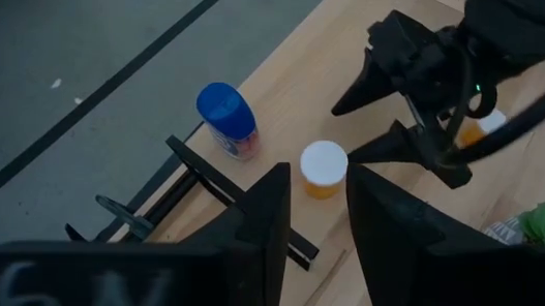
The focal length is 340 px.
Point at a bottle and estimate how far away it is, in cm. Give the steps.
Location: (222, 108)
Edges: (211, 131), (250, 108)
Size in the image = sqrt((250 - 211)**2 + (131 - 108)**2) = 45 px
True size ~ 4.5 cm
Distance from the camera = focal length * true size / size in the image = 340 * 4.5 / 45 = 34.0 cm
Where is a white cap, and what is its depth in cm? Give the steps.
Location: (324, 159)
Edges: (324, 141), (324, 185)
Size in the image = 185 - 141 = 44 px
True size ~ 4.3 cm
Distance from the camera = focal length * true size / size in the image = 340 * 4.3 / 44 = 33.2 cm
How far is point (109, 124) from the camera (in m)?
1.533
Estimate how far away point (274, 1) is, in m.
1.854
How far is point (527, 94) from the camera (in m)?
0.592
